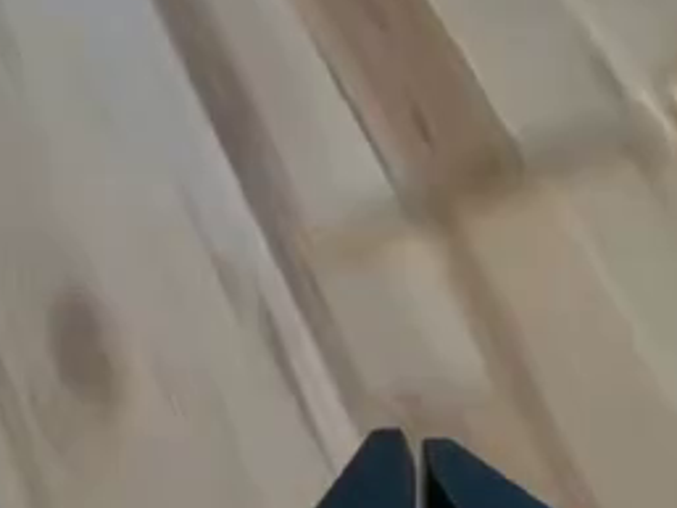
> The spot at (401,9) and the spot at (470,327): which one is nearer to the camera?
spot at (470,327)
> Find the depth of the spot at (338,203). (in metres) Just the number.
0.277
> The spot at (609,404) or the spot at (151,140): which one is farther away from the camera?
spot at (151,140)
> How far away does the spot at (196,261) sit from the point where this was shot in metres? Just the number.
0.271
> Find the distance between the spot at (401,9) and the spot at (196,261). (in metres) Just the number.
0.116
